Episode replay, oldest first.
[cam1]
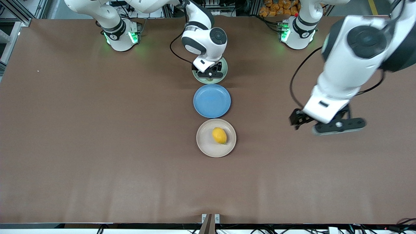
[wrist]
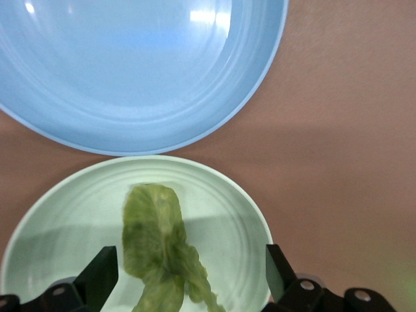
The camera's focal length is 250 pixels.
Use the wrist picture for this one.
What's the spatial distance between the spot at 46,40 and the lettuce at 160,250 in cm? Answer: 16.0 cm
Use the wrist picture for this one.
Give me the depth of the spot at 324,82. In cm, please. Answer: 20.1 cm
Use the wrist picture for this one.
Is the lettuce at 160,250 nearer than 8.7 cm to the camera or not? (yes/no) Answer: no
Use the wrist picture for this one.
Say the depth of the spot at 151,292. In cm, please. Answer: 18.1 cm
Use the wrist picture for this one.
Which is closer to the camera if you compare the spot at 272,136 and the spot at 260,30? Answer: the spot at 260,30
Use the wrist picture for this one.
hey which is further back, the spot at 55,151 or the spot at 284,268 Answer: the spot at 55,151
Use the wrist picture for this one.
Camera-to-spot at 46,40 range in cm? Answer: 15.9 cm
